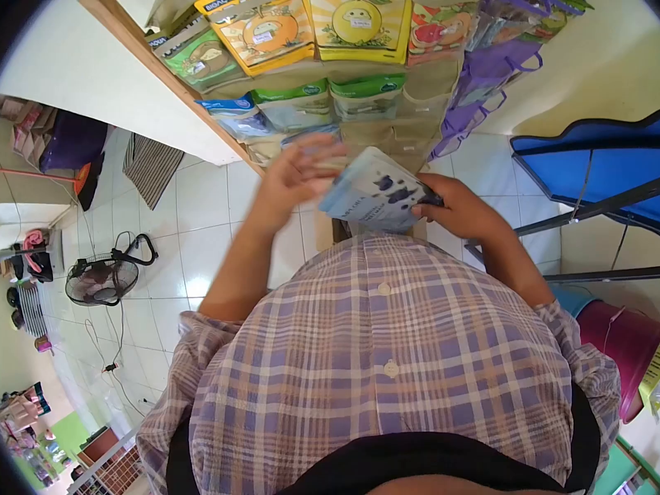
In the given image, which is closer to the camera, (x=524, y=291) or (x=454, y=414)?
(x=454, y=414)

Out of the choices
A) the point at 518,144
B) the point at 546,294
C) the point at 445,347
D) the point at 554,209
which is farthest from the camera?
the point at 554,209

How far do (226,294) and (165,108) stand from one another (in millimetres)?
874

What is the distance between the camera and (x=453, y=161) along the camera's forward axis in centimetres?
87.9

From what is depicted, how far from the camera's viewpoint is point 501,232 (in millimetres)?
273

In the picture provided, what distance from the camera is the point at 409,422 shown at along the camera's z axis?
134 mm

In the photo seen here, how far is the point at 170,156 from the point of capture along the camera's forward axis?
1.01 meters

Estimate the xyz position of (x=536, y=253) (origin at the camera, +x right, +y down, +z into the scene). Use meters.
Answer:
(0.863, 0.018, 0.807)

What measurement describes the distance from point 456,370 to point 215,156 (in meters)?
1.04

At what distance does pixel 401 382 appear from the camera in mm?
160

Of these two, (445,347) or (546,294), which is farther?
(546,294)

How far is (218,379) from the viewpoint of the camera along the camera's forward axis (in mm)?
156

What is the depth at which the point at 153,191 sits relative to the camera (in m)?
1.04

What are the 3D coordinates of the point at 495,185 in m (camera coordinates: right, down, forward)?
(0.685, -0.267, 0.872)

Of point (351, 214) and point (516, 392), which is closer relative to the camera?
point (516, 392)

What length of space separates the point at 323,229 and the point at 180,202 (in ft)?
2.43

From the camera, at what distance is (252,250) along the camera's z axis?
1.003 feet

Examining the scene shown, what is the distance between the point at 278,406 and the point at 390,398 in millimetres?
78

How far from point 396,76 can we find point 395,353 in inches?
12.18

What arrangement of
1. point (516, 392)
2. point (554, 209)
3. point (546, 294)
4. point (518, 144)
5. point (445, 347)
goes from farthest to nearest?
point (554, 209) → point (518, 144) → point (546, 294) → point (445, 347) → point (516, 392)

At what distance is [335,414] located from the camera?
0.15m

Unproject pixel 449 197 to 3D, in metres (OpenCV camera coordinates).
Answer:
(0.155, -0.067, 0.300)

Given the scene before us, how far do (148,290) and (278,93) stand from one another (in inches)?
49.90
